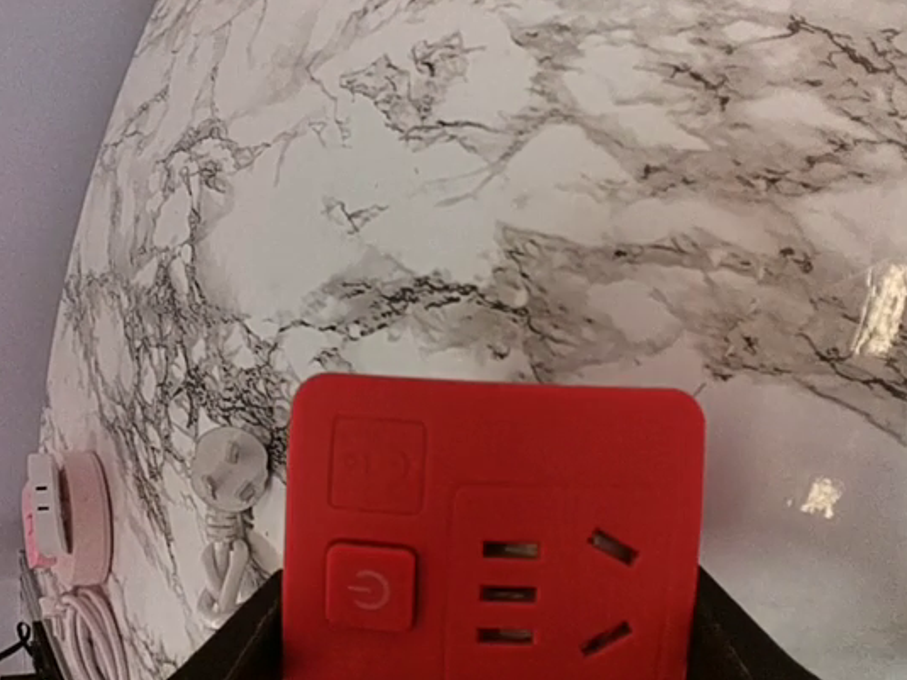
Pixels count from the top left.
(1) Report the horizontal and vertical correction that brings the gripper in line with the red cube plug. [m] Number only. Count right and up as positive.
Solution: [0.00, 0.03]
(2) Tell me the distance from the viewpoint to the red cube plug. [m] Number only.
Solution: 0.07
